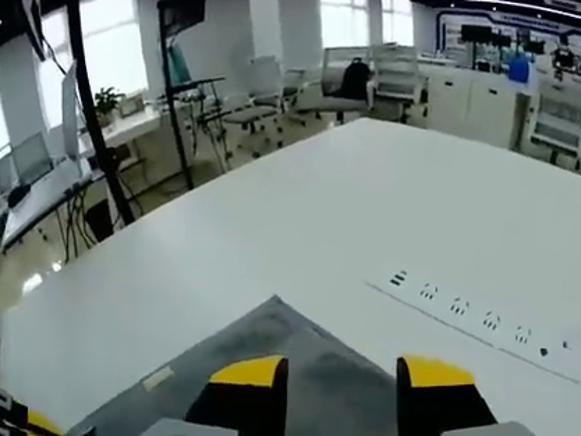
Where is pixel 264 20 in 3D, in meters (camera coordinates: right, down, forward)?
(-0.472, -2.791, 3.488)

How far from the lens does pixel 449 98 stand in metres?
2.078

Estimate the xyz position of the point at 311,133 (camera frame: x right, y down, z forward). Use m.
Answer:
(0.218, -0.950, 3.196)

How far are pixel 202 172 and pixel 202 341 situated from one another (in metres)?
2.605

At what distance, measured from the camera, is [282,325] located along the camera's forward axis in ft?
1.029

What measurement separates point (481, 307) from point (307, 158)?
0.528 meters

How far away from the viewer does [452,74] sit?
200.7cm

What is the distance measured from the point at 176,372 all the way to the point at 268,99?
310.4 centimetres

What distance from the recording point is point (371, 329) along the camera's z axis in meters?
0.289

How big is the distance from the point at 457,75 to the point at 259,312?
254.3 centimetres

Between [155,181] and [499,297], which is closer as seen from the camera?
[499,297]

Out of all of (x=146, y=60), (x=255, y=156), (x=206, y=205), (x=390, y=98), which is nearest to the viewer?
(x=206, y=205)

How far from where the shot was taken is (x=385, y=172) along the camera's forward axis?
23.28 inches

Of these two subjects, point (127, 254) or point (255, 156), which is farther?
point (255, 156)

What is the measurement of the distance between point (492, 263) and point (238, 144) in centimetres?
316.7

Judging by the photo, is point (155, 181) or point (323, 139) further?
point (155, 181)

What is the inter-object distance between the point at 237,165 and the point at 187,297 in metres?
2.430

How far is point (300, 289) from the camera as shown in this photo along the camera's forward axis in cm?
35.8

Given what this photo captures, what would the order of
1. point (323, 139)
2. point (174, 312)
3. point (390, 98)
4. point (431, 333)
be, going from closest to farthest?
point (431, 333) → point (174, 312) → point (323, 139) → point (390, 98)

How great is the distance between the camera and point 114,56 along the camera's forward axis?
3189 mm

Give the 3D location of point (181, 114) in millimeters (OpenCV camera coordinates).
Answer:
(-805, -742, 1951)

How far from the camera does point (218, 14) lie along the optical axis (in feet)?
12.502

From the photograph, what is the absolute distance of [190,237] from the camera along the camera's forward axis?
0.490 metres
